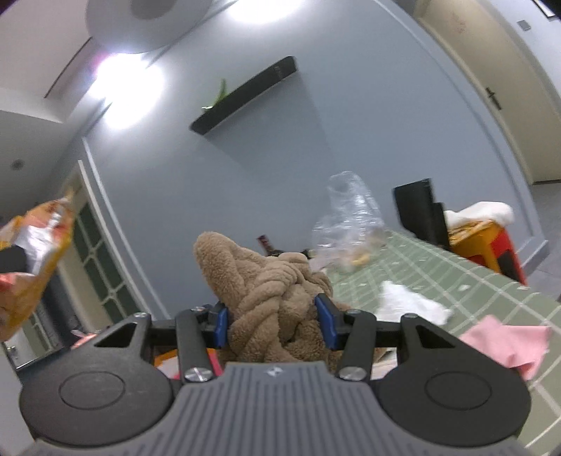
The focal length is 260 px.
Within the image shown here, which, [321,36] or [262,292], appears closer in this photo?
[262,292]

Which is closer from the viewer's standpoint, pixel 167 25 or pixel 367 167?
pixel 167 25

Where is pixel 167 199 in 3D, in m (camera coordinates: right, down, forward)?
(-0.582, -0.198, 1.300)

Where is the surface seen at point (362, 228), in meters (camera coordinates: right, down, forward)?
(0.252, -0.024, 0.743)

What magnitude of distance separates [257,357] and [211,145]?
1.268m

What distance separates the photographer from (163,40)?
700mm

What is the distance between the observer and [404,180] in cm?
106.0

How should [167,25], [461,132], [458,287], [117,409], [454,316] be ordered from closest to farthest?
[117,409], [454,316], [458,287], [167,25], [461,132]

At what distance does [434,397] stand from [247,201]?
47.19 inches

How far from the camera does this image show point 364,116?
3.489 feet

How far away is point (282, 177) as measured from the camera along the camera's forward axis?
1168mm

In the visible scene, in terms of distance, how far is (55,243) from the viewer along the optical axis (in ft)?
0.436

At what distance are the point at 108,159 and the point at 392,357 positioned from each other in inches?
69.12

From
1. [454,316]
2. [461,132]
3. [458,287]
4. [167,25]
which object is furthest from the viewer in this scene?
[461,132]

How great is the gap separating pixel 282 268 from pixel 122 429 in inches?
4.03

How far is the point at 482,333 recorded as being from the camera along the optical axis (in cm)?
17.3

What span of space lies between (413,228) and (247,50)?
1.186 meters

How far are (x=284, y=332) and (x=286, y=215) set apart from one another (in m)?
1.079

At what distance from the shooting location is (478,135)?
95.1 centimetres

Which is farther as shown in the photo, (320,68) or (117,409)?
(320,68)

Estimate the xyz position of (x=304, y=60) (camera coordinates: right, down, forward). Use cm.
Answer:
(13.6, -87.2, 108.5)

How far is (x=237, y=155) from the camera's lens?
1.201 m

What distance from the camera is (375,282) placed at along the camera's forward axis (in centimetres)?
55.3
